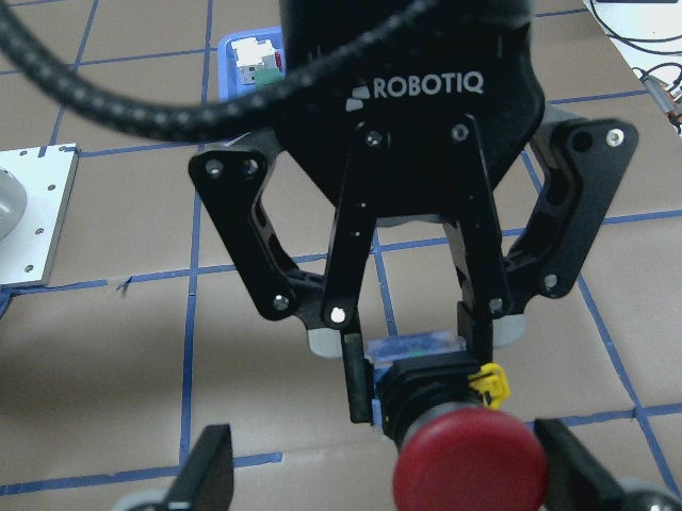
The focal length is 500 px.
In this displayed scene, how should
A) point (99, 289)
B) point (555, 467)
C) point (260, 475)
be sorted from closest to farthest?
point (555, 467) → point (260, 475) → point (99, 289)

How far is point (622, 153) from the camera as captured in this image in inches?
6.55

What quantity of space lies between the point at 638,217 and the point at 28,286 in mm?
795

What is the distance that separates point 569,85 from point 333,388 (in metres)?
0.628

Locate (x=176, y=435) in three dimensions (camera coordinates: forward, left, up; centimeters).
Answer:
(51.5, 17.3, -18.6)

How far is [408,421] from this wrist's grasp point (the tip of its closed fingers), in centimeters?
2.0

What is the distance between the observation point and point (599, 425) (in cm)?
50.9

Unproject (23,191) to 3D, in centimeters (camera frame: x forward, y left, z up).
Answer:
(69.5, 44.9, 9.3)

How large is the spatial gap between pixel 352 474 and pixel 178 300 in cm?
28.9

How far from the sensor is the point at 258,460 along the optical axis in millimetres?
499

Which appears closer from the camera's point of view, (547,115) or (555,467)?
(555,467)

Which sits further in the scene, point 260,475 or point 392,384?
point 260,475

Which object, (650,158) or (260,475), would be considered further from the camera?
(650,158)

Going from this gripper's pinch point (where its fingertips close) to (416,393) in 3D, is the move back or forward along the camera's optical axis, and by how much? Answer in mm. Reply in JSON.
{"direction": "forward", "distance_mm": 22}

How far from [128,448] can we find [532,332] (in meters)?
0.456

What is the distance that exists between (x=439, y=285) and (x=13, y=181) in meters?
0.593

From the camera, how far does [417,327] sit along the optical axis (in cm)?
57.6

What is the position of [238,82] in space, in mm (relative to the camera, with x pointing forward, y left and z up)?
(783, 165, 277)

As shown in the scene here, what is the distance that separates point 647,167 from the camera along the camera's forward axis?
705mm

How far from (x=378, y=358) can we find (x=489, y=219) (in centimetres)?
7.4

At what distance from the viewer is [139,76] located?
85.3 cm

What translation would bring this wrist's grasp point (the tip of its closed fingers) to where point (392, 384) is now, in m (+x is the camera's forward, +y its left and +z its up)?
(0.030, -0.007, 0.009)

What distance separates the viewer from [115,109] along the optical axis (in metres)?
0.128

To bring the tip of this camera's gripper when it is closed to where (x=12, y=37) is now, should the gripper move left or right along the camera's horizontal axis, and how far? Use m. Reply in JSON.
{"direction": "left", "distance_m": 0.092}

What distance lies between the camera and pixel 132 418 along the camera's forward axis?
52.6 cm

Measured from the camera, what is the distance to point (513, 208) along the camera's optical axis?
26.34 inches

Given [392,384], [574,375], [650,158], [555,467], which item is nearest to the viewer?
[555,467]
